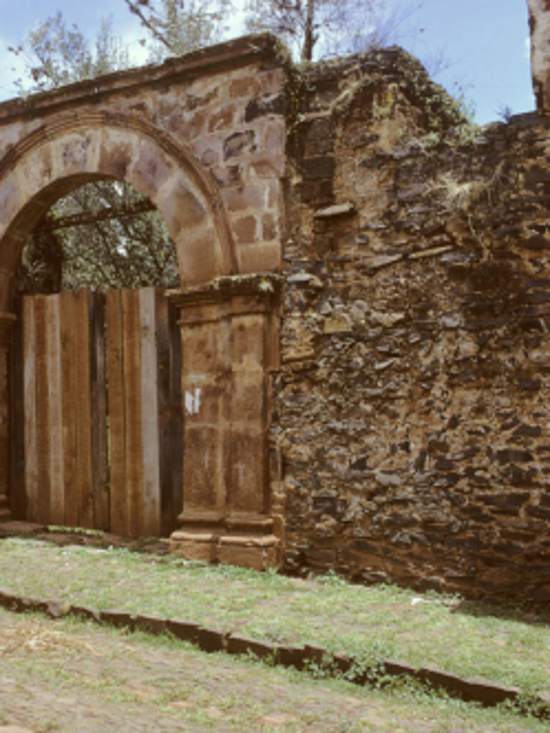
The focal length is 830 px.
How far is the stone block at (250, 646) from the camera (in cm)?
406.1
